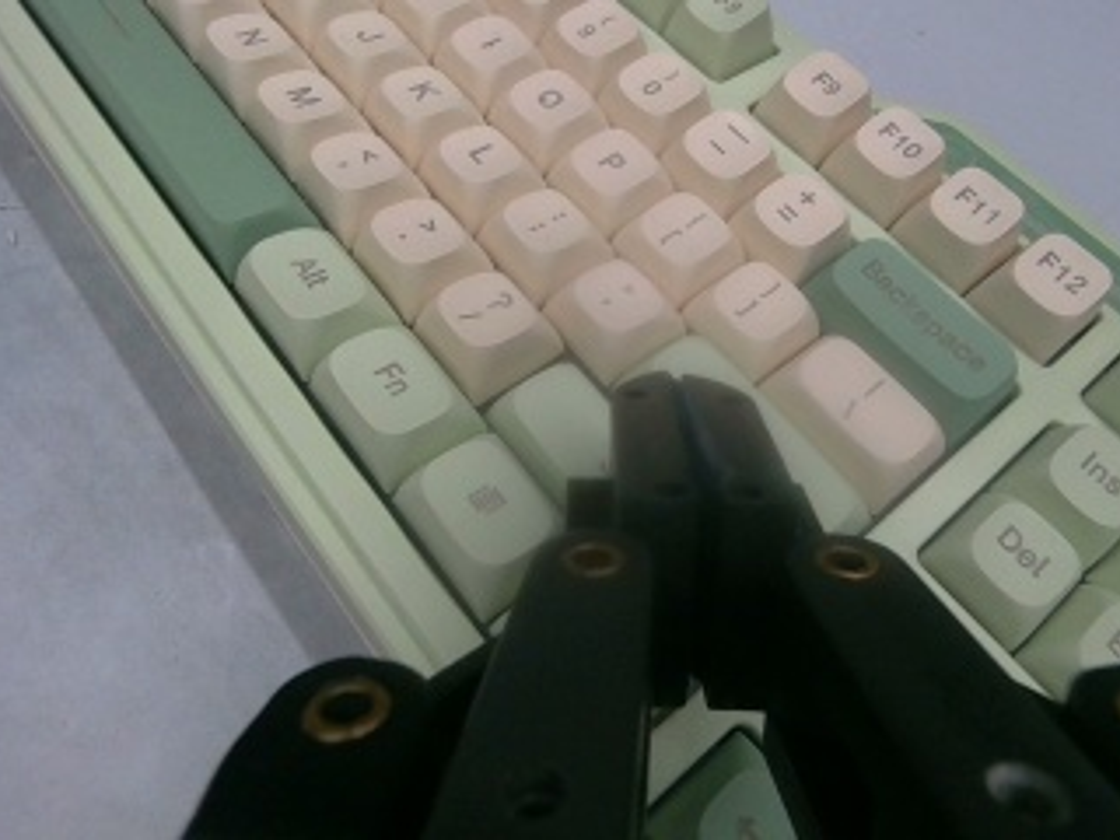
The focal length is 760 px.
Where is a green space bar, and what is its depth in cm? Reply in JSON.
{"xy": [218, 180], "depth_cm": 12.4}
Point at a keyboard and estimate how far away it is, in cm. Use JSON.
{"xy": [456, 208], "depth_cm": 13.2}
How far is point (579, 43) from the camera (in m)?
0.149
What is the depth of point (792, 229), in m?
0.132
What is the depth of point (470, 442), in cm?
10.8
